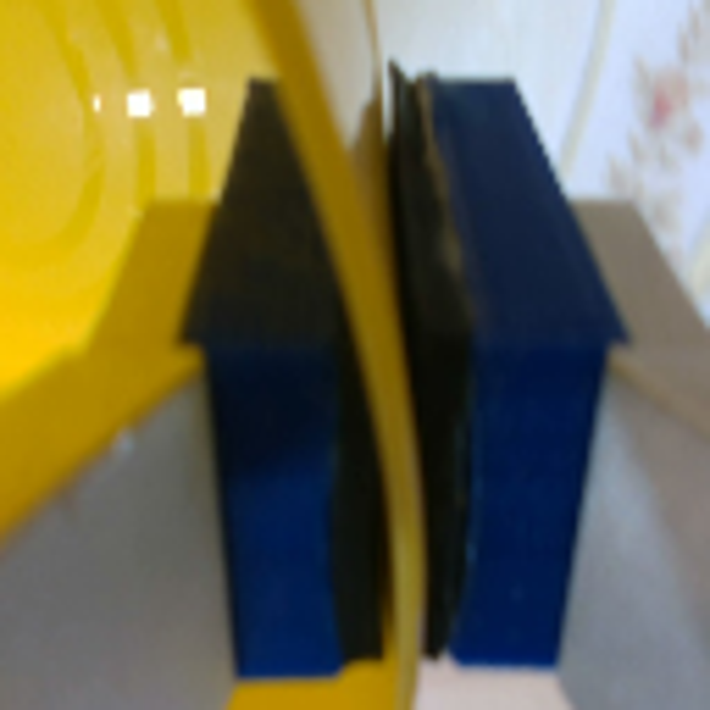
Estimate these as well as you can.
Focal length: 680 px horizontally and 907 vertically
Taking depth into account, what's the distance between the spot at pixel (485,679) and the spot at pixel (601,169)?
around 0.147 m
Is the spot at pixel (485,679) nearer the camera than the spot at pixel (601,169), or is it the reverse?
the spot at pixel (601,169)
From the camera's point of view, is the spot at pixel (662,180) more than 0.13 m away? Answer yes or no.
yes
